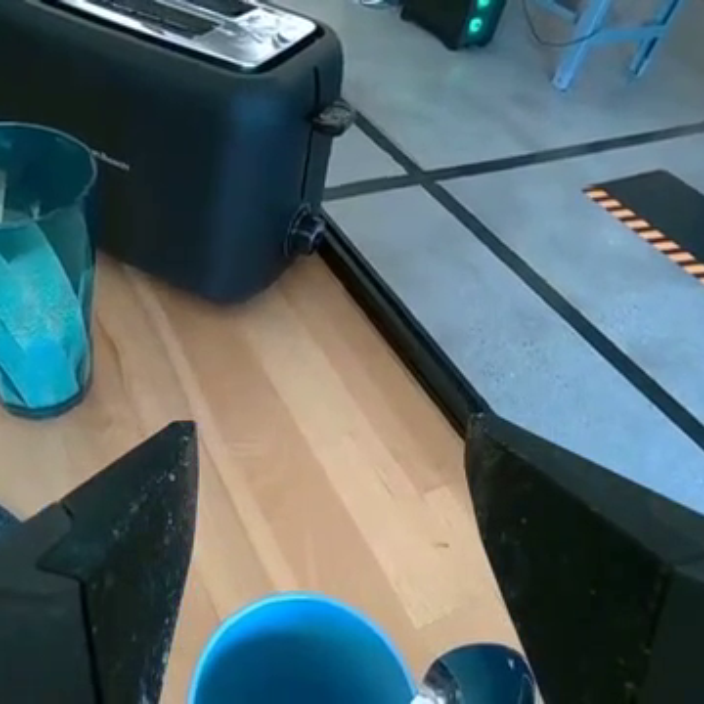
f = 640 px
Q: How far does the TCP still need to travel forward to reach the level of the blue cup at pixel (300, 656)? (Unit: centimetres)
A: 9.7 centimetres
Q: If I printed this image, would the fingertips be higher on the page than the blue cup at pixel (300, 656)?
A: yes
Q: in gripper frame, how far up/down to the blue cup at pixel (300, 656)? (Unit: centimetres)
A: down by 14.8 centimetres
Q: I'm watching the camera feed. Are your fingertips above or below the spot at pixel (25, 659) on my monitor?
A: above
